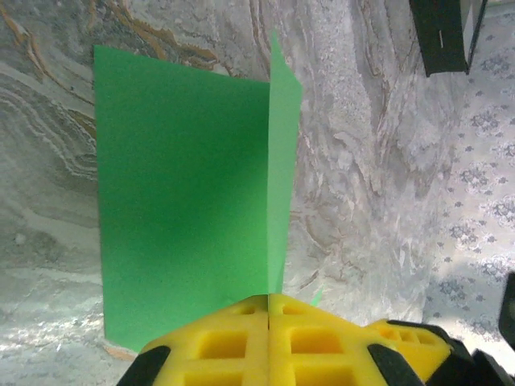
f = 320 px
**Please say whether the green paper at [195, 152] lies to the right of the robot's hand. Answer in JSON.**
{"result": false}

**By how much should the gripper move forward to bring its tips level with the green paper at [195, 152], in cm? Answer in JSON.**
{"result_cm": 5.0}

